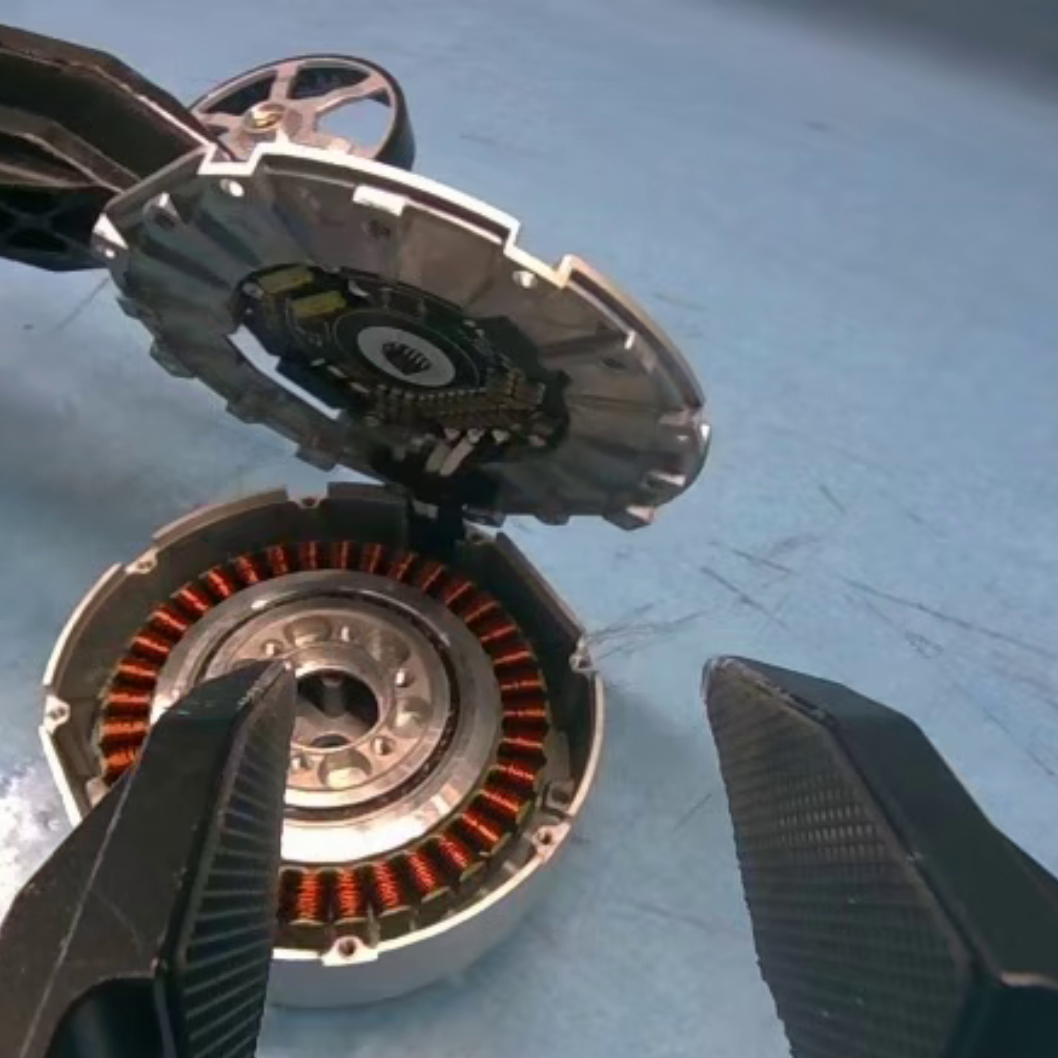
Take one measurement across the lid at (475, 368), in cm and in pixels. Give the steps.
True span ~ 8.8 cm
Edges: (114, 202), (697, 471)
Apparent span = sqrt((697 - 114)**2 + (471 - 202)**2) = 642 px
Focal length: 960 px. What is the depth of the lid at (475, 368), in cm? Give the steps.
Depth = focal length * true span / apparent span = 960 * 8.8 / 642 = 13.2 cm
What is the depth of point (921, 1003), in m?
0.065
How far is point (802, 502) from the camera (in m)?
0.247
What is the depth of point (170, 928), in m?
0.064
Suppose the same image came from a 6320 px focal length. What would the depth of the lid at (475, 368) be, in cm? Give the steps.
Depth = focal length * true span / apparent span = 6320 * 8.8 / 642 = 86.6 cm
